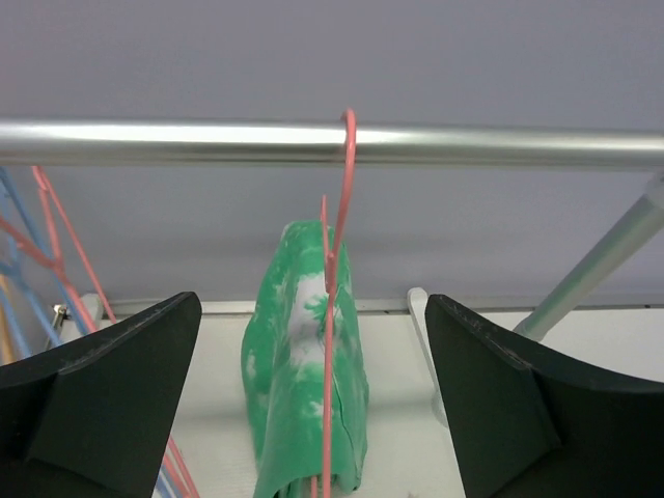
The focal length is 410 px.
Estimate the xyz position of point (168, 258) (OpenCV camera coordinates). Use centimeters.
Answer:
(-22.3, 0.5, 56.4)

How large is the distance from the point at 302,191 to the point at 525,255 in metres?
0.364

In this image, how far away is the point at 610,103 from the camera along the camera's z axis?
1.286 feet

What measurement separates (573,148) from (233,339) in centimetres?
52.7

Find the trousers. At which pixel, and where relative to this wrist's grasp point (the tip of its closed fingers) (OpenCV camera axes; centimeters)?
(292, 385), offset (-2.2, 8.2, 16.0)

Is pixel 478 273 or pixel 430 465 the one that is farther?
pixel 478 273

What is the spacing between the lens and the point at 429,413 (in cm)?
57.1

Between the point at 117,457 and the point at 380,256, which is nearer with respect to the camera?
the point at 117,457

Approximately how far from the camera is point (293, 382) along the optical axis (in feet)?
1.018

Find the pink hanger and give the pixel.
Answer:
(339, 222)

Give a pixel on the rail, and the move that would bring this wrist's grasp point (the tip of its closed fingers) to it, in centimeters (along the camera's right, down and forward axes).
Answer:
(157, 143), offset (-6.8, -6.5, 2.5)

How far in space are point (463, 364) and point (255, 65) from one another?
1.017 feet

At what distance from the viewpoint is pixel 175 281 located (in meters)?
0.611

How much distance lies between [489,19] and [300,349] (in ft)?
0.992

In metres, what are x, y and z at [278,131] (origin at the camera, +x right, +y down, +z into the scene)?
(-0.022, -0.056, 0.183)

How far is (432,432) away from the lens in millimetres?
555

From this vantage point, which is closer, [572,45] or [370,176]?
[572,45]

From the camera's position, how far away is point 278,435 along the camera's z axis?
0.295 meters

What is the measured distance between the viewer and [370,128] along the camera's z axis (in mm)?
187

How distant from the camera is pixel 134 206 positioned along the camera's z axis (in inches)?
18.74
